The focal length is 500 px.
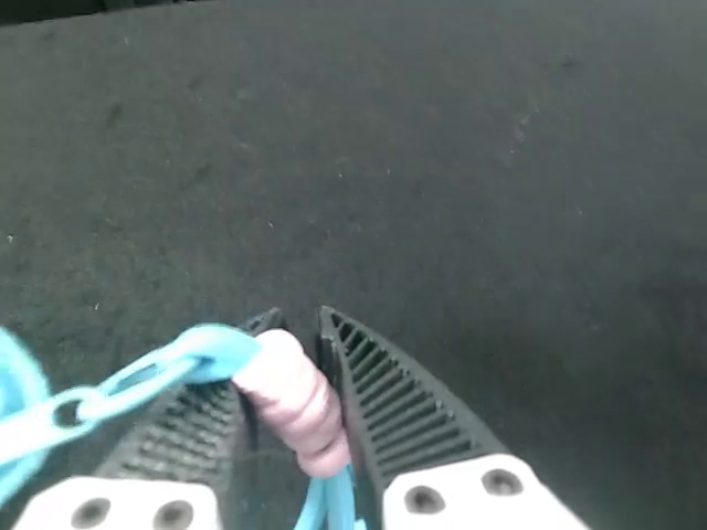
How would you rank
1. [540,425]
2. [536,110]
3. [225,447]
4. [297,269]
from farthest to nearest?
[536,110] > [297,269] > [540,425] > [225,447]

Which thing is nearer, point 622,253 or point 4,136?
point 622,253

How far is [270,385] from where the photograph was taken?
10.6 centimetres

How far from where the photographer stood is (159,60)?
37.8 centimetres

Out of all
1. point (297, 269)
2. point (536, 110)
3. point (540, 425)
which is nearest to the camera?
point (540, 425)

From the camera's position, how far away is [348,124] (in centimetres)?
33.5

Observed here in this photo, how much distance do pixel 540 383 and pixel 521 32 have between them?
27.8cm

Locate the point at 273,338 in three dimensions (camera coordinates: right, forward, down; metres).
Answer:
(-0.021, 0.114, 0.017)

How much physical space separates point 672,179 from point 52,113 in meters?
0.413

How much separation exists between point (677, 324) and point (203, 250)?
255 millimetres

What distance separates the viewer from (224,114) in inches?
13.52

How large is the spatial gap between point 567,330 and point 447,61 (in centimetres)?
22.0

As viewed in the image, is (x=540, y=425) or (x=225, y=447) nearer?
(x=225, y=447)

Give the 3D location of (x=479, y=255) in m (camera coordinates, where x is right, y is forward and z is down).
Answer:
(0.064, 0.278, -0.005)

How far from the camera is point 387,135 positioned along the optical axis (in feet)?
1.077

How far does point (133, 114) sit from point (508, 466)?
1.150 feet

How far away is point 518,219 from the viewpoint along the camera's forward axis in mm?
291

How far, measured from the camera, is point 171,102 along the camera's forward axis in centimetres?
35.2

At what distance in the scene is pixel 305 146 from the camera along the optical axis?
32.5 centimetres

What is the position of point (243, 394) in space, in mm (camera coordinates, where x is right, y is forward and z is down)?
(-26, 105, 27)

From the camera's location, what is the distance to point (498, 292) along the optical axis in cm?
26.5

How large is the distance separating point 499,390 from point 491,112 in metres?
0.193

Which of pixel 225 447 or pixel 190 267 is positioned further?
pixel 190 267
